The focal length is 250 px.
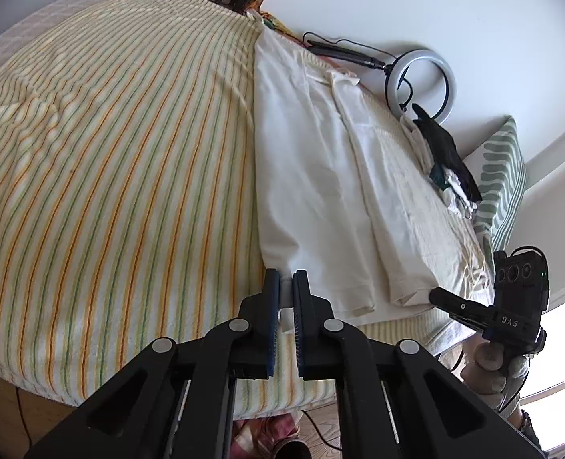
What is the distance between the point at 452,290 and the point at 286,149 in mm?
324

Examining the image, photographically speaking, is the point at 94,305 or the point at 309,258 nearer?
the point at 94,305

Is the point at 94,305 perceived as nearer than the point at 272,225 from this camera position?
Yes

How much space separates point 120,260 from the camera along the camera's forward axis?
0.100m

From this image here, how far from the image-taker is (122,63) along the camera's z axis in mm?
145

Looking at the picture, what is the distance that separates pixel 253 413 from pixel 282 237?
0.347 feet

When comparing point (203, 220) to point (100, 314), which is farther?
point (203, 220)

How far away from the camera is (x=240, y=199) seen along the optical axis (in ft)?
0.517

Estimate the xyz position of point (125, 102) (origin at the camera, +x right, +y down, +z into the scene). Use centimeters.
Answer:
(-11.5, -9.0, 13.5)

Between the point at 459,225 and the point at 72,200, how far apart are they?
2.237ft

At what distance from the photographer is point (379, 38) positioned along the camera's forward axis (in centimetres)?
45.2

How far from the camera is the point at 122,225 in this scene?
0.108m

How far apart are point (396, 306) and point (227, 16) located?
19.53 inches

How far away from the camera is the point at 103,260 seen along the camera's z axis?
95mm

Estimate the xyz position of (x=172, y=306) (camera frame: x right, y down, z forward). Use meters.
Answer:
(-0.053, 0.038, 0.107)

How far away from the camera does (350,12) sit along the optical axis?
0.396m

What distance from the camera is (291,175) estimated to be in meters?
0.182
